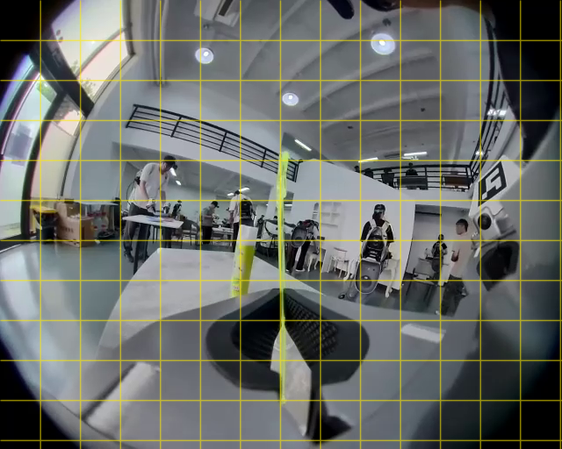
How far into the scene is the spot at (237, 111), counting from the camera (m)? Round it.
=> approx. 3.7 m
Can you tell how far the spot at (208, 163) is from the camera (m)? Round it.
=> approx. 3.3 m
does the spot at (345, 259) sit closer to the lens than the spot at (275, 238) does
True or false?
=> true
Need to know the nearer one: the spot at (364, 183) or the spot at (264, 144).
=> the spot at (364, 183)
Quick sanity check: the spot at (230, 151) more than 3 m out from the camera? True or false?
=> true
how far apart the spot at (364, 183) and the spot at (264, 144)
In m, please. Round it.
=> approx. 3.7 m
